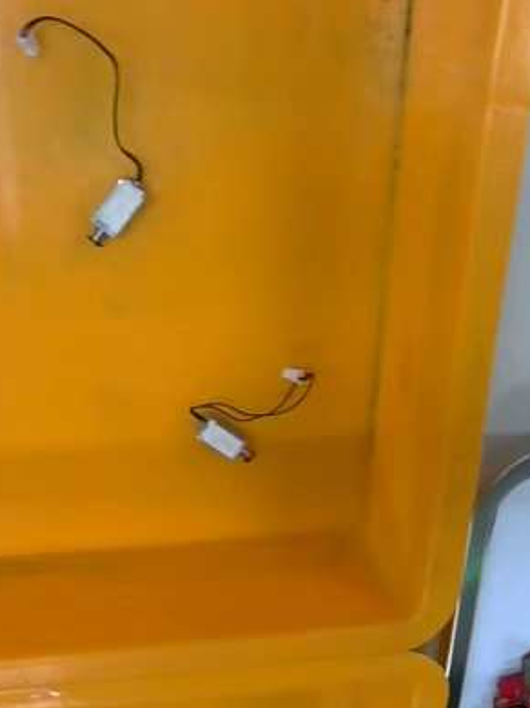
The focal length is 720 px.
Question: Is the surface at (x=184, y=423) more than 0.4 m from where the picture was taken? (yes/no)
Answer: No

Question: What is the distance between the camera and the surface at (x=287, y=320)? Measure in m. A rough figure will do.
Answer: It's roughly 0.31 m from the lens.

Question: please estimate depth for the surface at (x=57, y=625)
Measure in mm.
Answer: Roughly 282 mm.

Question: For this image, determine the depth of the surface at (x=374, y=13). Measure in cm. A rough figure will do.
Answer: It's 28 cm away.

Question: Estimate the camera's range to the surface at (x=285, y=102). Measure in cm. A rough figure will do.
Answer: Roughly 28 cm.

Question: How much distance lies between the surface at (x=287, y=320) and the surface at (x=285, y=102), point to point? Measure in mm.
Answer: 86 mm

